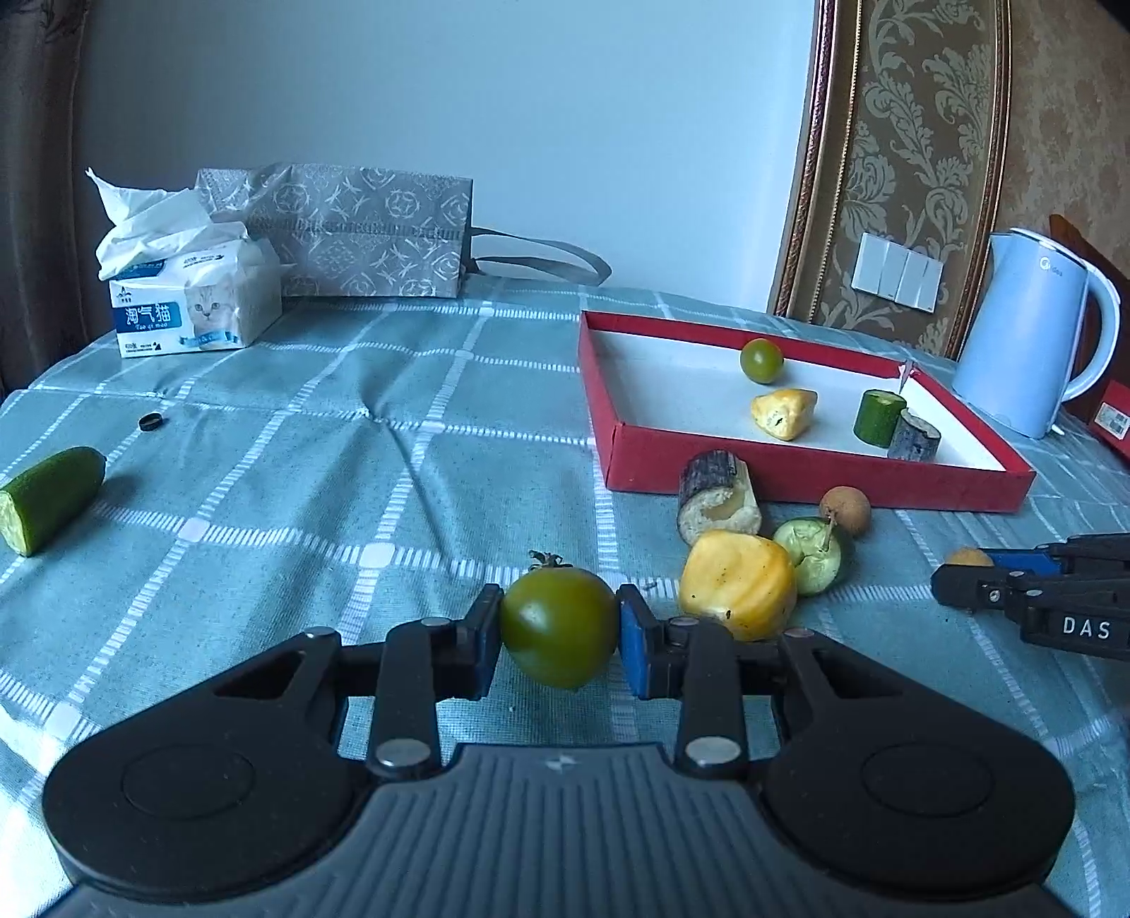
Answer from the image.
Pushing the green tomato located at (558, 613) to the tissue pack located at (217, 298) moves it, in depth from the camera, farther
the on-screen vertical direction for getting the patterned grey bag located at (347, 231) to the green tomato located at (558, 613) is down
For the patterned grey bag located at (347, 231) to be centred across the width of the image, it must move to the right.
